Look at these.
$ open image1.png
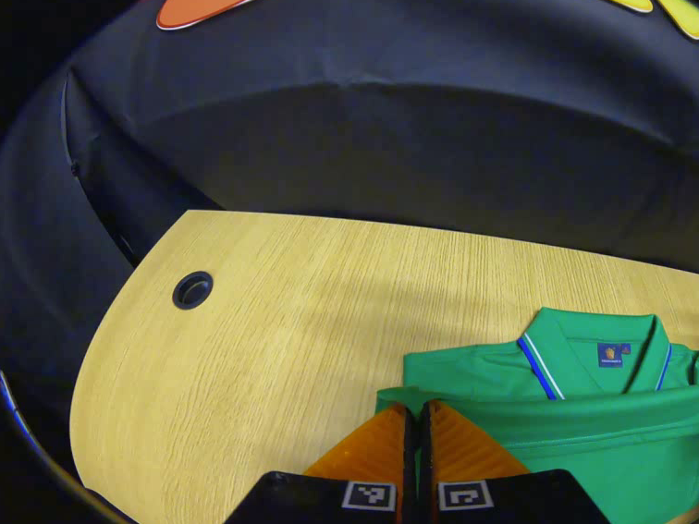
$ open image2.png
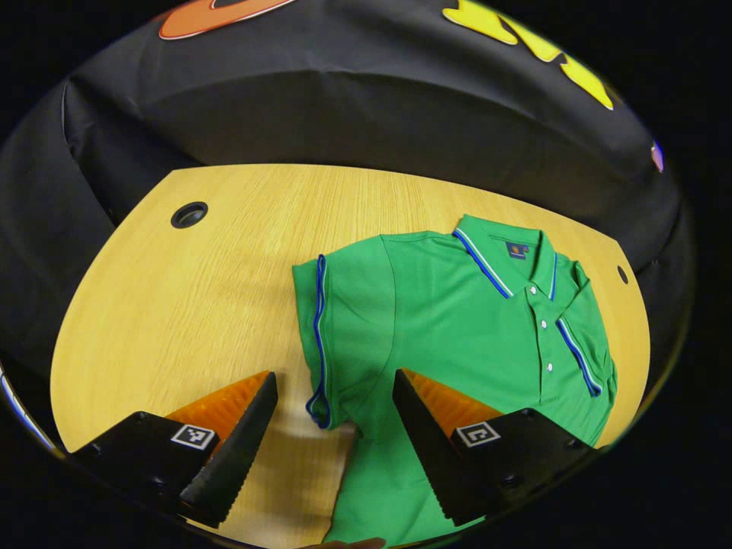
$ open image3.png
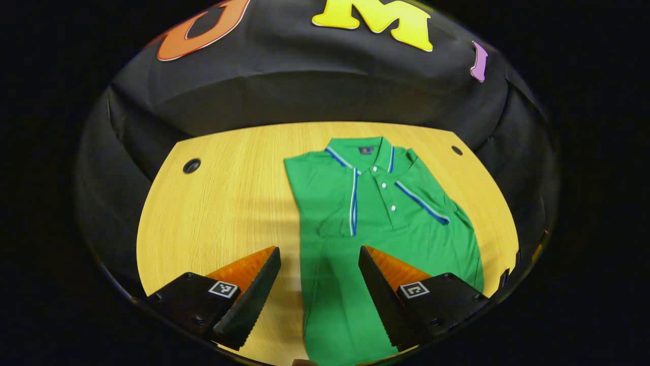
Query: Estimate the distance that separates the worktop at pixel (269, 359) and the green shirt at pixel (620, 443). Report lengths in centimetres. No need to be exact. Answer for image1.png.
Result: 31 centimetres
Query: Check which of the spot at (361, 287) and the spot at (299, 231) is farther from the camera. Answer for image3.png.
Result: I think the spot at (299, 231).
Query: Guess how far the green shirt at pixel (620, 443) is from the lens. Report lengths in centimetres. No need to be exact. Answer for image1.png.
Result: Its depth is about 11 centimetres.
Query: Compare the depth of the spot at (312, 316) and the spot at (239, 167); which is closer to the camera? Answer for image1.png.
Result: I'd say the spot at (312, 316).
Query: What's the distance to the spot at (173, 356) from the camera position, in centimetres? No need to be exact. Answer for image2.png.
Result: About 14 centimetres from the camera.
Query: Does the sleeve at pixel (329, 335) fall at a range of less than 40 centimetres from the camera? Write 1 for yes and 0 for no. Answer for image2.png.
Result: 1
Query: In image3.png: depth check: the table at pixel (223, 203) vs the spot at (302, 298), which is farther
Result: That's the table at pixel (223, 203).
